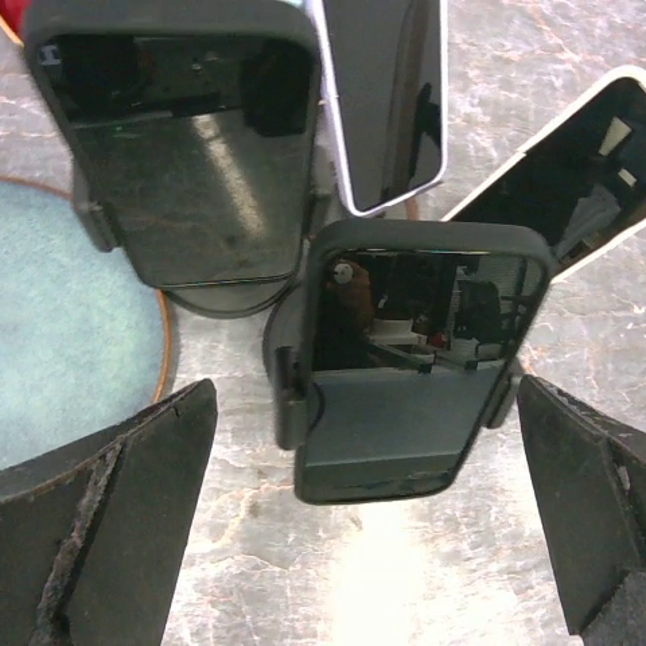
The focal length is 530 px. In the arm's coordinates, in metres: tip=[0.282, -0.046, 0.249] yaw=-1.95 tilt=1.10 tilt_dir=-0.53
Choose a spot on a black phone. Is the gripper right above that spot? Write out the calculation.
Black phone: at (420, 308)
Spot straight below the gripper: (339, 398)
Offset right in the image ≈ 0.017 m
Offset up in the image ≈ 0.025 m
Image right, in the arm's axes = (cos(yaw), sin(yaw)) = (cos(-1.95), sin(-1.95)) = (-0.370, -0.929)
Image up, in the arm's axes = (-sin(yaw), cos(yaw)) = (0.929, -0.370)
Move = offset right × image right + offset up × image up = 0.017 × (-0.370, -0.929) + 0.025 × (0.929, -0.370) = (0.017, -0.025) m
Target = tip + move = (0.282, -0.046) + (0.017, -0.025) = (0.299, -0.071) m
Distance to move = √(0.017² + (-0.025)²) = 0.030 m
Lined up (within 0.02 m)? 0.030 ≥ 0.02, so no
